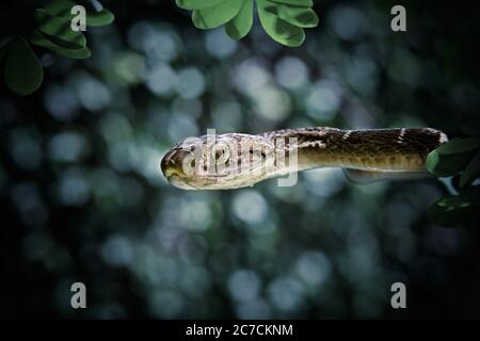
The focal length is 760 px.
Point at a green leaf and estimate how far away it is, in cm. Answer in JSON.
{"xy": [58, 47], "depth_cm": 24.2}
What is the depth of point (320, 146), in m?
0.292
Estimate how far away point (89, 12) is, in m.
0.250
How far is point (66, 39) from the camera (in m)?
0.244
